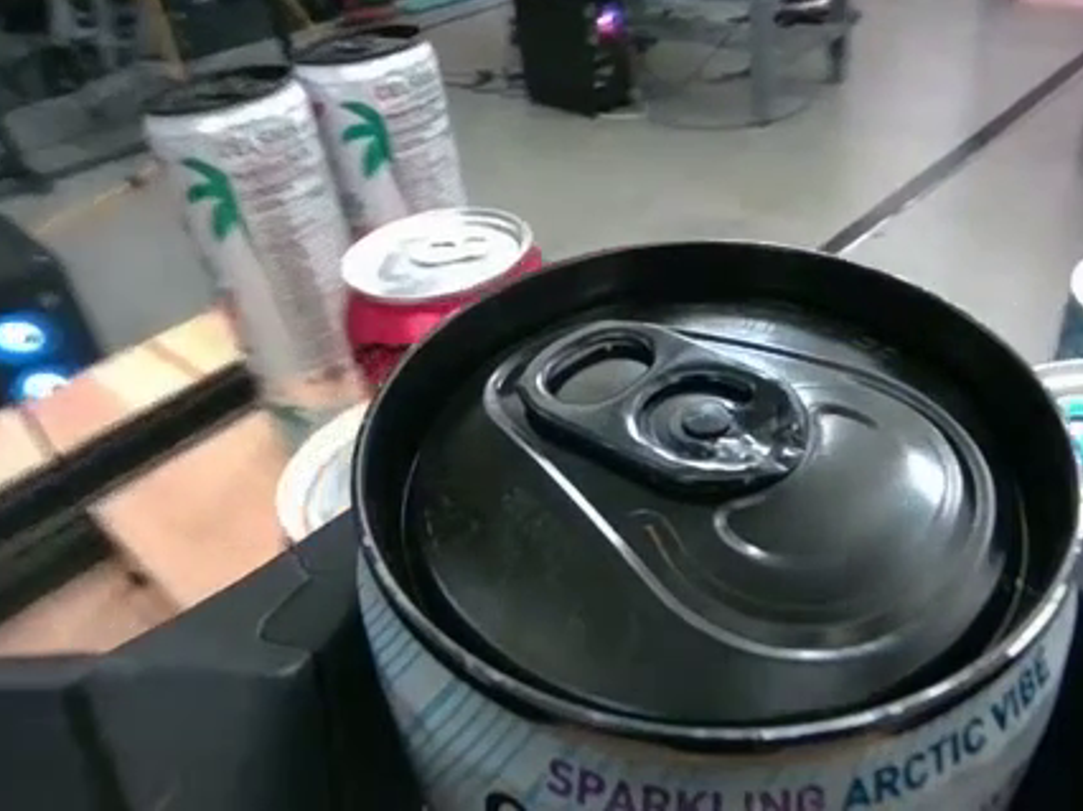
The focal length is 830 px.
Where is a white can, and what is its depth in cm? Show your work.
Location: (230, 125)
Opposite edges: (211, 271), (341, 213)
Size in the image = √((341 - 211)² + (271 - 213)²) = 142 px
True size ≈ 5.1 cm
Distance from the camera = focal length × true size / size in the image = 830 × 5.1 / 142 = 29.8 cm
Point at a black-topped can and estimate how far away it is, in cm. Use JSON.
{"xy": [715, 484], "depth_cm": 7.0}
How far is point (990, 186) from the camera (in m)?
2.446
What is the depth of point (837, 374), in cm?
8.5
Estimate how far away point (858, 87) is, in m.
3.289
